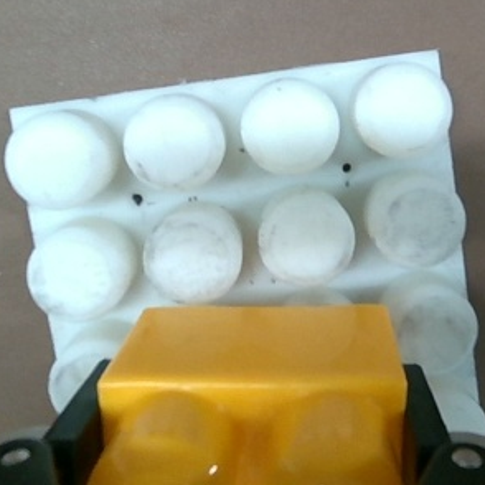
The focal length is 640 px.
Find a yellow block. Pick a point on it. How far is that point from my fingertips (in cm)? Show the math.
Where the fingertips would meet: pixel (260, 390), depth: about 16.4 cm
Yellow block: pixel (241, 409), depth: about 12.4 cm
Ahead = object depth - fingertip depth = 12.4 - 16.4 = -4.0 cm
Right of the fingertips: about -0.1 cm
Down from the fingertips: about -1.2 cm
Distance = sqrt(ahead^2 + right^2 + down^2) = sqrt((-4.0)^2 + (-0.1)^2 + (-1.2)^2) = 4.2 cm
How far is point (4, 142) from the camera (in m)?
0.192
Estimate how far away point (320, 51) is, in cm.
19.6
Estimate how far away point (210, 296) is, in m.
0.182
